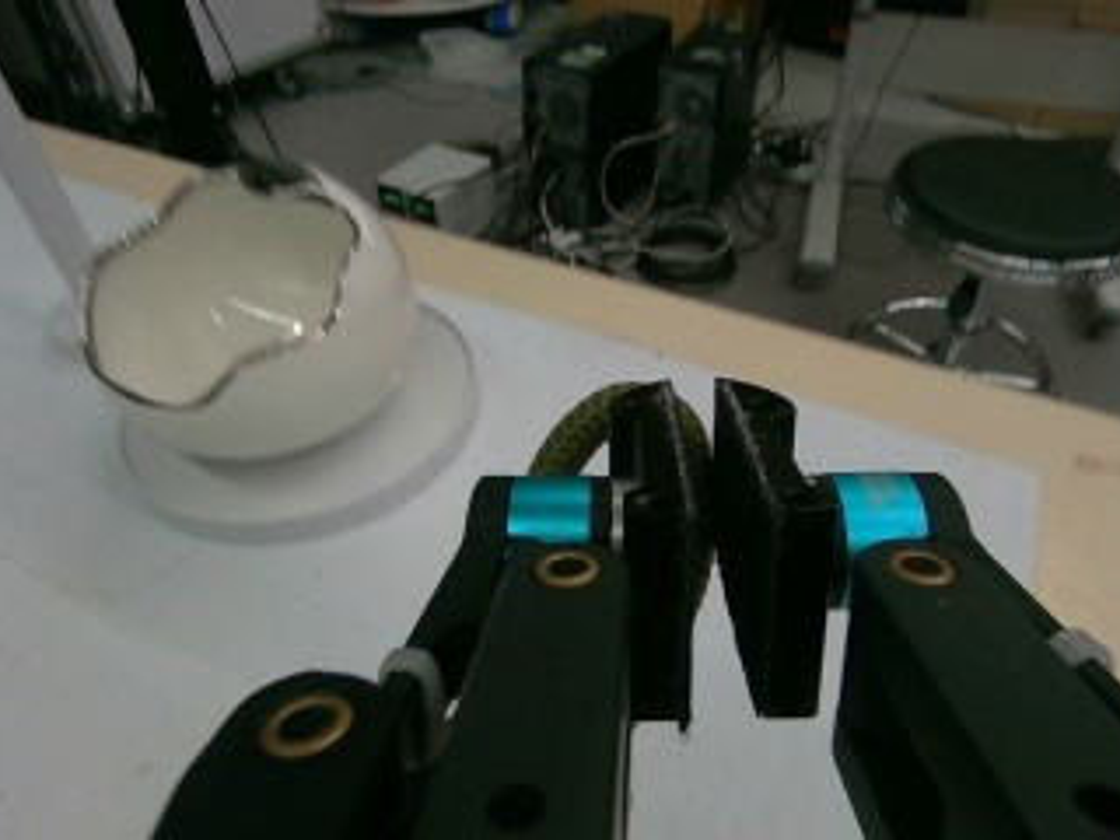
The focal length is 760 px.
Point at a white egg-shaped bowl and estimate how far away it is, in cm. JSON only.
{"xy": [246, 302], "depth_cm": 35.5}
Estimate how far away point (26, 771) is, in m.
0.255
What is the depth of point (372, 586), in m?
0.309
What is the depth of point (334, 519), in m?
0.324
